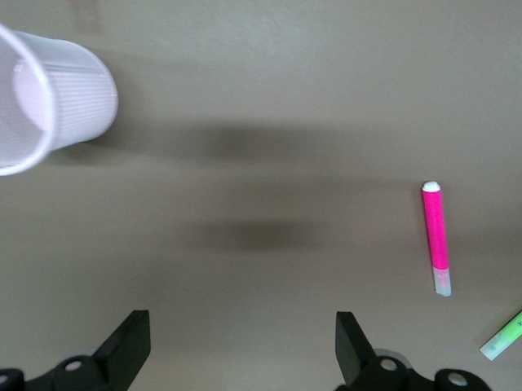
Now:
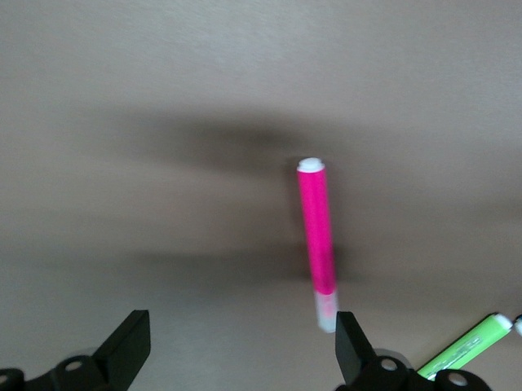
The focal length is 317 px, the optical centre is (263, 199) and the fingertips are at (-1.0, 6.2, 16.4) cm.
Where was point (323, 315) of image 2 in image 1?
[440, 284]
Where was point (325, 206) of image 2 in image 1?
[441, 212]
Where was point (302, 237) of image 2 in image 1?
[424, 235]
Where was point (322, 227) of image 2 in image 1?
[440, 226]
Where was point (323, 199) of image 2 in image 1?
[440, 208]
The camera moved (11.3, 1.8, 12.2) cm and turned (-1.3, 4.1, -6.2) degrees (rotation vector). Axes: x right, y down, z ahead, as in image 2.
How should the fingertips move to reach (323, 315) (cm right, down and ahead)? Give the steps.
Same point in image 1: (440, 284)
Lens distortion: small
Corrected for the turn = (440, 284) rotated by (1.3, -4.1, 6.2) degrees = (401, 290)
Parallax in x = 401 - 323 = 78 px
Pixels from centre = 401 - 263 = 138 px
Depth = (focal length * move right - pixels from centre * move ahead) / parallax = (317 * 11.3 - 138 * 12.2) / 78 = (3582.1 - 1683.6) / 78 = 1898.5 / 78 = 24.3 cm
Right of the camera = (x - centre x) * depth / focal length = (323 - 263) * 24.3 / 317 = 4.6 cm
Down from the camera = (y - centre y) * depth / focal length = (315 - 199) * 24.3 / 317 = 8.9 cm
From the fingertips = (right, down, depth) - fingertips = (4.6, 8.9, 24.3) - (-1.0, 6.2, 16.4) = (5.6, 2.7, 7.9) cm
Between the fingers? no
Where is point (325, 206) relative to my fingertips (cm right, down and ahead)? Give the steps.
Same point in image 1: (441, 212)
Lens distortion: small
Corrected for the turn = (441, 212) rotated by (1.3, -4.1, 6.2) degrees = (410, 222)
Parallax in x = 410 - 325 = 85 px
Pixels from centre = 410 - 263 = 147 px
Depth = (focal length * move right - pixels from centre * move ahead) / parallax = (317 * 11.3 - 147 * 12.2) / 85 = (3582.1 - 1793.4) / 85 = 1788.7 / 85 = 21.0 cm
Right of the camera = (x - centre x) * depth / focal length = (325 - 263) * 21.0 / 317 = 4.1 cm
Down from the camera = (y - centre y) * depth / focal length = (206 - 199) * 21.0 / 317 = 0.5 cm
From the fingertips = (right, down, depth) - fingertips = (4.1, 0.5, 21.0) - (-1.0, 6.2, 16.4) = (5.1, -5.7, 4.6) cm
Between the fingers? no
